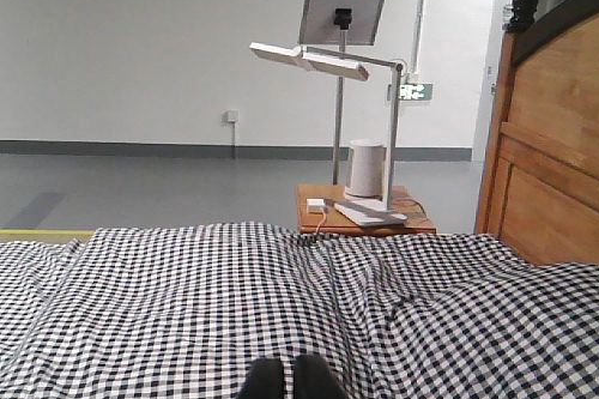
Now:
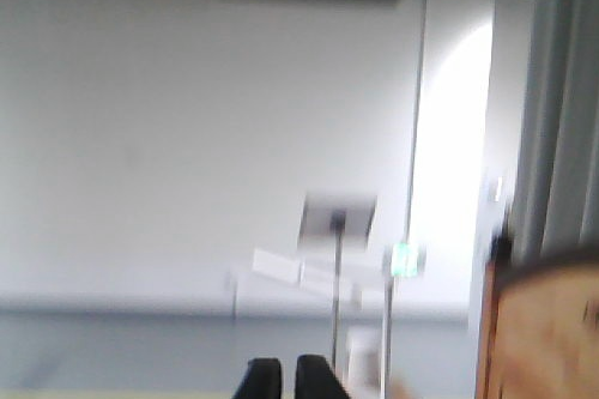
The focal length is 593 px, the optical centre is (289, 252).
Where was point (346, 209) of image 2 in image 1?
[351, 3]
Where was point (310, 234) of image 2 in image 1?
[311, 39]
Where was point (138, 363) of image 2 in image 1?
[139, 198]
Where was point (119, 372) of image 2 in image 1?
[120, 206]
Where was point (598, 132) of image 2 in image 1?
out of view
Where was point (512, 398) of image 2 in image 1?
[522, 174]
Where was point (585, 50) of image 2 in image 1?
out of view
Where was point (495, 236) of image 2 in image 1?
out of view
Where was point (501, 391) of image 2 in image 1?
[510, 171]
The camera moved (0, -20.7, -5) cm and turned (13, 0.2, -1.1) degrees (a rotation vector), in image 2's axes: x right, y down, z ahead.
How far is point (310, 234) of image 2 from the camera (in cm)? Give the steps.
Match in image 1: (311, 39)
Lens distortion: small
With the camera's turn undone = (311, 39) rotated by (-13, -0.2, 1.1) degrees = (310, 182)
Parallax in y = 182 - 234 = -52 px
Pixels from centre = 182 - 252 = -70 px
Depth = (focal length * move down - pixels from centre * move ahead) / parallax = (593 * (-20.7) - (-70) * (-5)) / (-52) = (-12275.1 - 350) / (-52) = -12625.1 / (-52) = 242.8 cm
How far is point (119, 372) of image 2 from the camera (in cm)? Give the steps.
Match in image 1: (120, 206)
Lens distortion: small
With the camera's turn undone = (120, 206) rotated by (-13, -0.2, 1.1) degrees = (116, 338)
Parallax in y = 338 - 372 = -34 px
Pixels from centre = 338 - 252 = 86 px
Depth = (focal length * move down - pixels from centre * move ahead) / parallax = (593 * (-20.7) - 86 * (-5)) / (-34) = (-12275.1 - (-430)) / (-34) = -11845.1 / (-34) = 348.4 cm
